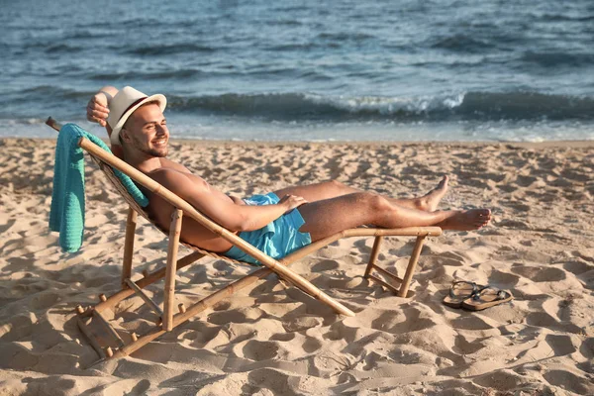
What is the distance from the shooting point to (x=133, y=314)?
370 cm

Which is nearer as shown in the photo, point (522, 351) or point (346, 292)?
point (522, 351)

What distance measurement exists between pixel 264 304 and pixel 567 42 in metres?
12.4

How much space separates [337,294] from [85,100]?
978 centimetres

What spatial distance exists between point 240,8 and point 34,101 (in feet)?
40.3

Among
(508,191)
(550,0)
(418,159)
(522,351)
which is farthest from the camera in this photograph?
(550,0)

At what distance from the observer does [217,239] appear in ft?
11.1

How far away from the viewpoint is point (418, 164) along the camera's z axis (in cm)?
700

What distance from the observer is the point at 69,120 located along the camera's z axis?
1099 centimetres

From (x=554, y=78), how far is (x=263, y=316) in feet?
32.2

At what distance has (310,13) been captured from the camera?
68.9ft

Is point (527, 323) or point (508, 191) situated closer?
point (527, 323)

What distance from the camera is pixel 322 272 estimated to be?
13.9ft

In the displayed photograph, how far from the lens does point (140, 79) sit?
14.2 meters

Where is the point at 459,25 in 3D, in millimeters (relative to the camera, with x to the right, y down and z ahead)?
(3917, -4155, 16500)

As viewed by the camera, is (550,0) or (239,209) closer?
(239,209)

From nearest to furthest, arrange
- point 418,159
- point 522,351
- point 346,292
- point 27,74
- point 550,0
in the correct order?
point 522,351
point 346,292
point 418,159
point 27,74
point 550,0

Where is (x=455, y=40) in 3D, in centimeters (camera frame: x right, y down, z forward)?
(351, -349, 1516)

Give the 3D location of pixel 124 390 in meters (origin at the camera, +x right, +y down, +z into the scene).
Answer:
(-0.71, 0.79, 2.81)

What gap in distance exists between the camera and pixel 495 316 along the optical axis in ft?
11.6

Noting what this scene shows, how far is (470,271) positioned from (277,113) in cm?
735

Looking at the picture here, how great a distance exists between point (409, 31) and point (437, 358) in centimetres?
1475

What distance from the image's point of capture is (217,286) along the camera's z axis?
409 centimetres
